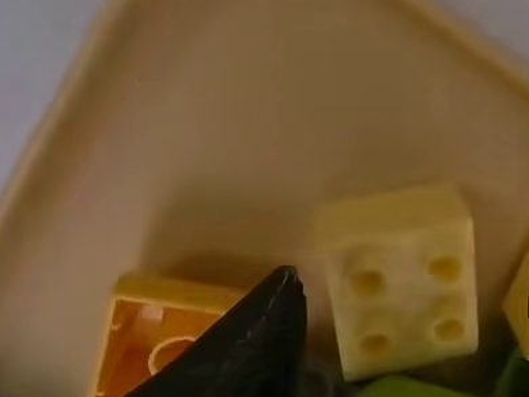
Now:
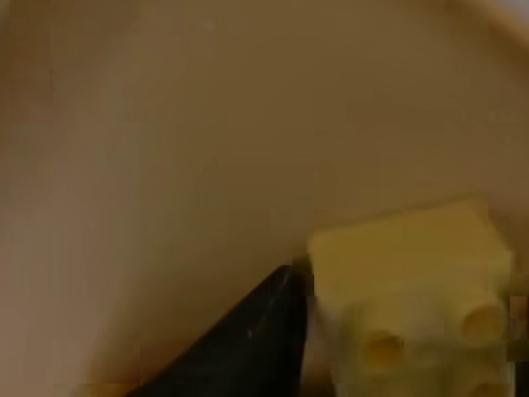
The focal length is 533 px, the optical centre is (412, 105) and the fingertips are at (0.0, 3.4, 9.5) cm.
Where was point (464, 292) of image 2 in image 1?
[435, 248]
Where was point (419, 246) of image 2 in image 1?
[400, 210]
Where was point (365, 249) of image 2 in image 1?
[359, 211]
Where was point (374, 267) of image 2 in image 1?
[365, 223]
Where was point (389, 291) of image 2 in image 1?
[374, 240]
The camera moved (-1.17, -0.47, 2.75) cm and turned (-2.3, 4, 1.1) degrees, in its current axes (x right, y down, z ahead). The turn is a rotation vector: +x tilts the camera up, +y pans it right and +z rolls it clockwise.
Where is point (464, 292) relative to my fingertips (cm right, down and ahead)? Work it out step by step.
Same point in image 1: (435, 248)
Lens distortion: small
Without the rotation = (435, 248) rotated by (2.3, -4, -1.1) degrees = (400, 225)
Parallax in y = 225 - 292 = -67 px
Pixels from centre = 225 - 105 = 120 px
Depth = (focal length * move down - pixels from centre * move ahead) / parallax = (533 * (-0.47) - 120 * 2.75) / (-67) = (-250.51 - 330) / (-67) = -580.51 / (-67) = 8.7 cm
Right of the camera = (x - centre x) * depth / focal length = (464 - 412) * 8.7 / 533 = 0.8 cm
Down from the camera = (y - centre y) * depth / focal length = (292 - 105) * 8.7 / 533 = 3.1 cm
From the fingertips = (right, down, depth) - fingertips = (0.8, 3.1, 8.7) - (0.0, 3.4, 9.5) = (0.8, -0.3, -0.8) cm
Between the fingers? yes
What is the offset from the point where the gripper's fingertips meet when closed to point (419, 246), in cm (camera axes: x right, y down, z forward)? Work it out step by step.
Same point in image 1: (400, 210)
Lens distortion: small
Without the rotation = (400, 210) rotated by (2.3, -4, -1.1) degrees = (365, 189)
Parallax in y = 189 - 246 = -57 px
Pixels from centre = 189 - 105 = 84 px
Depth = (focal length * move down - pixels from centre * move ahead) / parallax = (533 * (-0.47) - 84 * 2.75) / (-57) = (-250.51 - 231) / (-57) = -481.51 / (-57) = 8.4 cm
Right of the camera = (x - centre x) * depth / focal length = (419 - 412) * 8.4 / 533 = 0.1 cm
Down from the camera = (y - centre y) * depth / focal length = (246 - 105) * 8.4 / 533 = 2.2 cm
From the fingertips = (right, down, depth) - fingertips = (0.1, 2.2, 8.4) - (0.0, 3.4, 9.5) = (0.1, -1.2, -1.1) cm
Between the fingers? maybe
